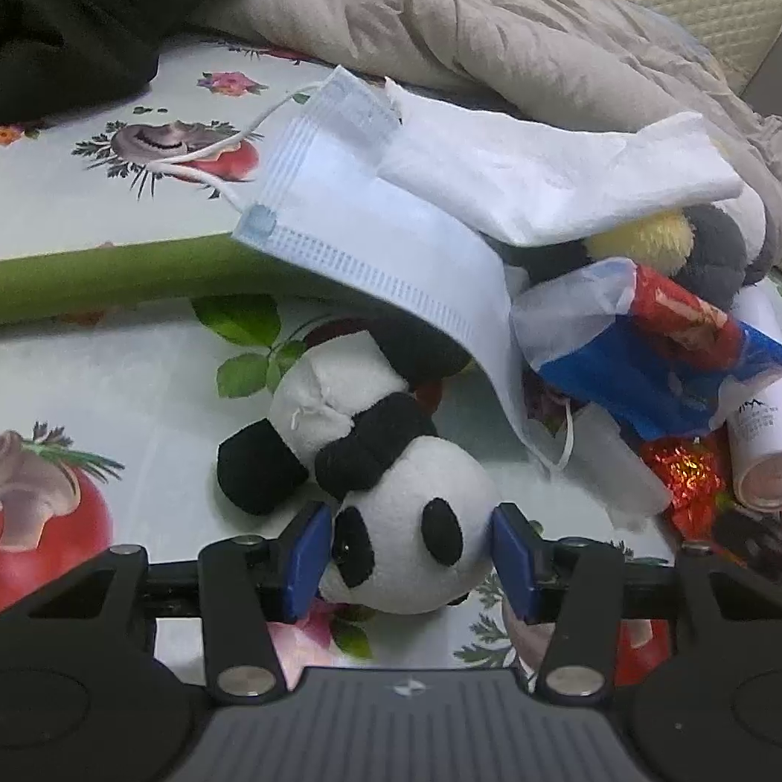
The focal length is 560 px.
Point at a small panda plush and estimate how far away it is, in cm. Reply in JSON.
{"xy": [407, 515], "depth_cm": 14.2}
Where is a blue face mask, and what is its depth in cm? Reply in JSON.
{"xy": [370, 247], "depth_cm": 18.6}
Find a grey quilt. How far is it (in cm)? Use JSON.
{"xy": [526, 46], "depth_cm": 47.7}
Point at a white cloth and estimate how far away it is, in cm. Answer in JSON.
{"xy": [548, 172], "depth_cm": 25.5}
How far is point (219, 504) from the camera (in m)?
0.191
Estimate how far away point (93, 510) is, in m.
0.170
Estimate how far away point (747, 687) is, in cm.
5.1
